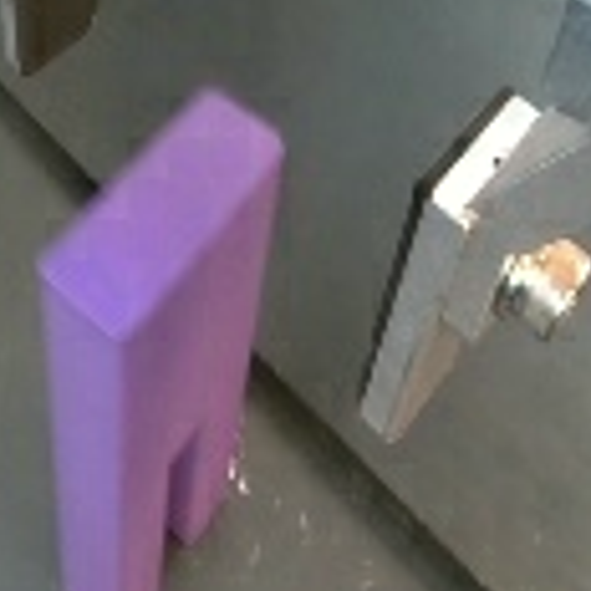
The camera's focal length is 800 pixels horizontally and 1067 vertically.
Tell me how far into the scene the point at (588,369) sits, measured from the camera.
223 mm
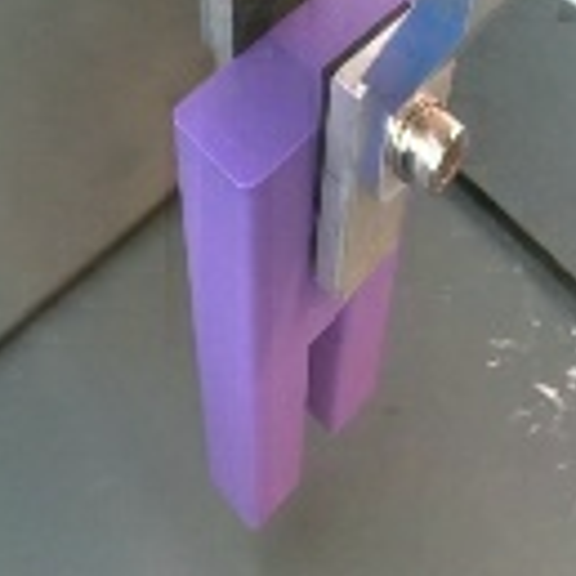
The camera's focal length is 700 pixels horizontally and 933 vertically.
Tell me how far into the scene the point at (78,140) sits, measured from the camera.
316 mm
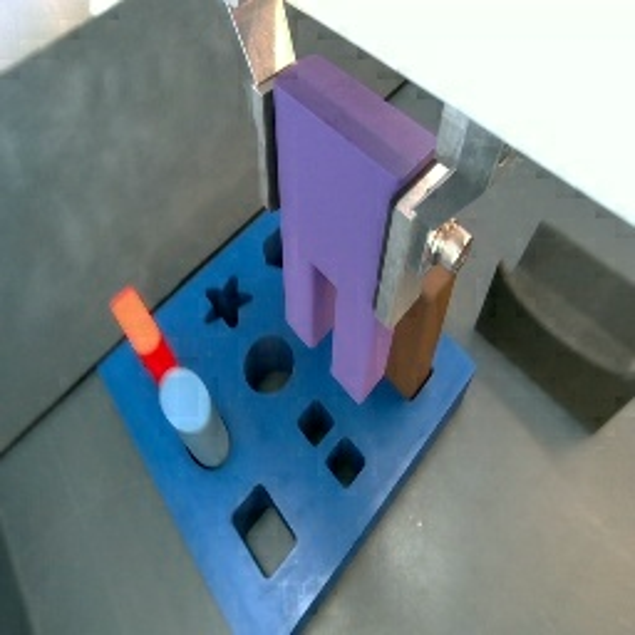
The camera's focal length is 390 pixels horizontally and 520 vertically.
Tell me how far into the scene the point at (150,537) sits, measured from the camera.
322 mm
